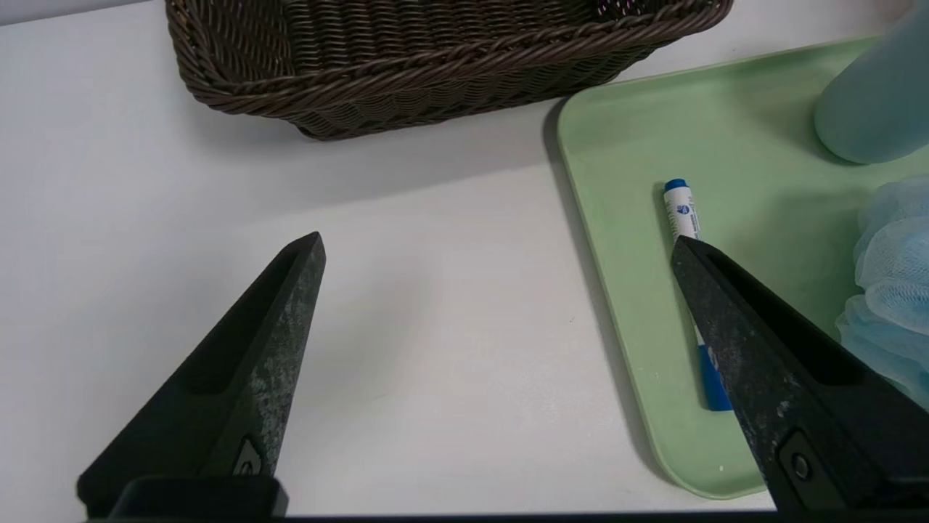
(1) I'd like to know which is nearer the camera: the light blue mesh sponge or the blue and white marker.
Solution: The light blue mesh sponge is the nearer one.
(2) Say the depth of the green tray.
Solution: 314mm.
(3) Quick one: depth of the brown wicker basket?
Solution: It's about 280mm away.
